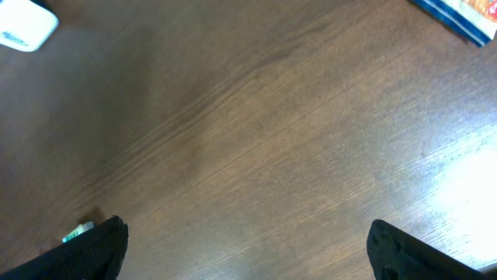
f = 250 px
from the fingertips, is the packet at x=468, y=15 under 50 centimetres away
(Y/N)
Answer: Y.
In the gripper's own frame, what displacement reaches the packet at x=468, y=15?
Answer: Right by 20.9 centimetres, up by 7.9 centimetres, forward by 19.3 centimetres.
